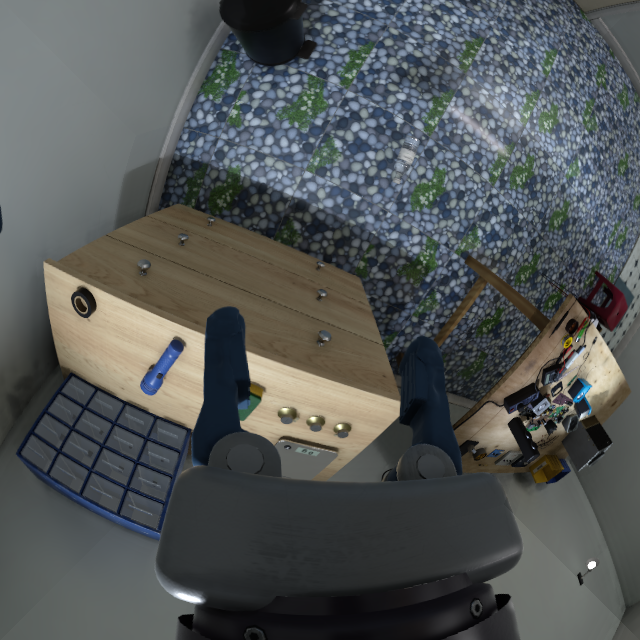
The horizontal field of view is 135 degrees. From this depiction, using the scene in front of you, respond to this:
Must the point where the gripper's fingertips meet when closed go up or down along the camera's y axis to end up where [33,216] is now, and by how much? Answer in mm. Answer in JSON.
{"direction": "up", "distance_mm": 261}

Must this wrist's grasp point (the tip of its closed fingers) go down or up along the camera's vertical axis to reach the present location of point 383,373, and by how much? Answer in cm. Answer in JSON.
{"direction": "down", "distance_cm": 12.4}

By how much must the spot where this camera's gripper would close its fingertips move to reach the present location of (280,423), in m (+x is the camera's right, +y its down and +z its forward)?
(-0.096, 0.234, 0.483)

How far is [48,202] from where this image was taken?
0.40m

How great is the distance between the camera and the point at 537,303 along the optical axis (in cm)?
136.4

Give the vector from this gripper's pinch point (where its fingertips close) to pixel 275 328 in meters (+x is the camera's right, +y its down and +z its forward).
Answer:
(-0.104, 0.010, 0.486)

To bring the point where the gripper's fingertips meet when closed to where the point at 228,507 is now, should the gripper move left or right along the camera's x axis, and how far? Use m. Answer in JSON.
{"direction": "left", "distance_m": 0.018}

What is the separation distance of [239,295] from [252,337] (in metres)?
0.15

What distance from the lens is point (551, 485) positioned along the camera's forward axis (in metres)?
1.32

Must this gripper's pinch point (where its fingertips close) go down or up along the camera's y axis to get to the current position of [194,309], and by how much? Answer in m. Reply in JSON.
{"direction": "up", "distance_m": 0.031}

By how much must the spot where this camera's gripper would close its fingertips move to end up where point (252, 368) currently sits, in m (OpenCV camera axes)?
(-0.134, 0.084, 0.389)

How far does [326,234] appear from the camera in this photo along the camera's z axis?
1.16 metres

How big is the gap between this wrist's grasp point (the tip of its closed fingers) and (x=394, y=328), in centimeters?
137.4

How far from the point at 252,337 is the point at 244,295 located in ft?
0.51

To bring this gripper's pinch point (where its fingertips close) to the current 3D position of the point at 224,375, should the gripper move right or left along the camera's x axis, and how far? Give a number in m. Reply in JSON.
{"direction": "left", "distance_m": 0.034}

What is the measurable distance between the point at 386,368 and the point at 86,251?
0.83m

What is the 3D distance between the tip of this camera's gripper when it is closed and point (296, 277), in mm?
785

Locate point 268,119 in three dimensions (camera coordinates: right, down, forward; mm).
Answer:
(-209, -813, 884)

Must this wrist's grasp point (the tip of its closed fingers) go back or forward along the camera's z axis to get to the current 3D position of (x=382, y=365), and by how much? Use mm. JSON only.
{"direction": "forward", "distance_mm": 566}

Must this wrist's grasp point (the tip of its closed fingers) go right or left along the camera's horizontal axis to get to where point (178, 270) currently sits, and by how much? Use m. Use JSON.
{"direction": "left", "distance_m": 0.356}
